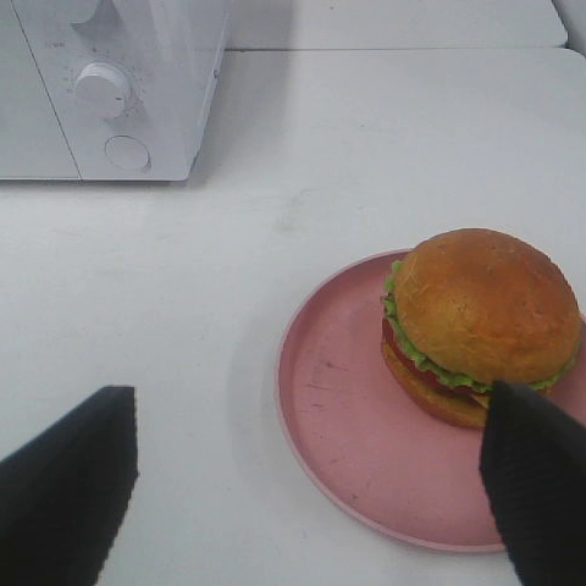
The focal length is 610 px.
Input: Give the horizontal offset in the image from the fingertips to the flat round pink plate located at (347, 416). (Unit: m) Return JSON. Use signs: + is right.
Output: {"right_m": 0.028}
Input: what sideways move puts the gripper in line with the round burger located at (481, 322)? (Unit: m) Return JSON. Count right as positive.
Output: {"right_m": 0.095}
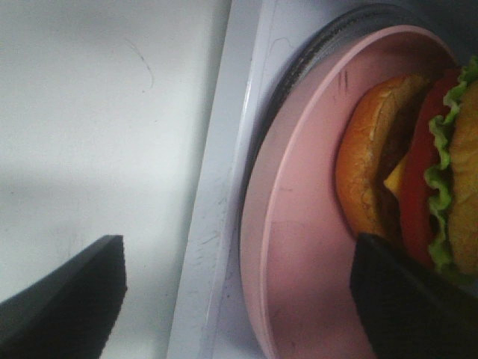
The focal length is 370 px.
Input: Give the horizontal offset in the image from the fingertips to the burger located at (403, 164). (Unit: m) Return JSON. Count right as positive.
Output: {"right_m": 0.075}
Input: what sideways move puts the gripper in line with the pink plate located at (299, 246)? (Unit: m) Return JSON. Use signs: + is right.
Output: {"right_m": 0.033}
